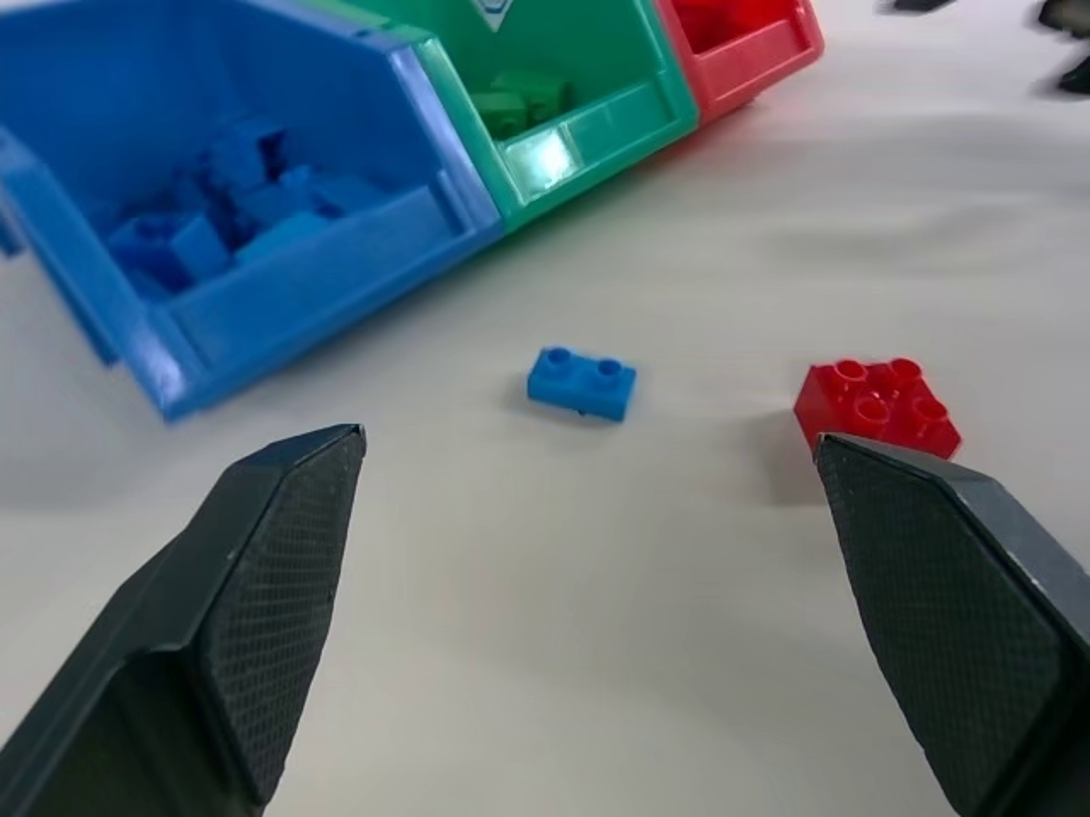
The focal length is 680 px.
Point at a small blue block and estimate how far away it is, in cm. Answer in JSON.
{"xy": [573, 382], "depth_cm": 20.8}
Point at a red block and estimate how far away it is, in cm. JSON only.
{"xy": [876, 400], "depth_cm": 18.7}
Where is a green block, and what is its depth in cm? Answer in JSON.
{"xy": [501, 109], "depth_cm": 29.7}
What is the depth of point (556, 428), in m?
0.203
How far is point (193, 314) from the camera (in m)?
0.182
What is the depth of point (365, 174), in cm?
25.4
